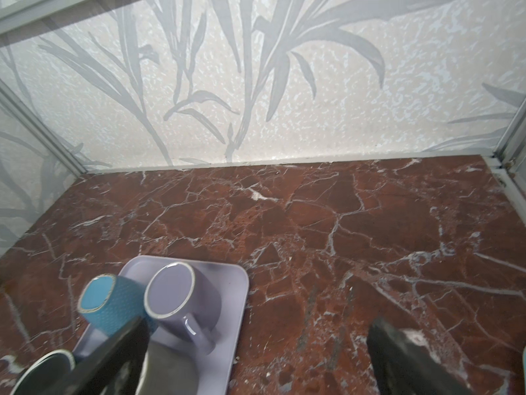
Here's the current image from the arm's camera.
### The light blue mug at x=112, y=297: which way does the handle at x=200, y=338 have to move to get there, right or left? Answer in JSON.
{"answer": "left"}

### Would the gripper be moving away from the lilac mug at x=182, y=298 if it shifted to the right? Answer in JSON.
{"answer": true}

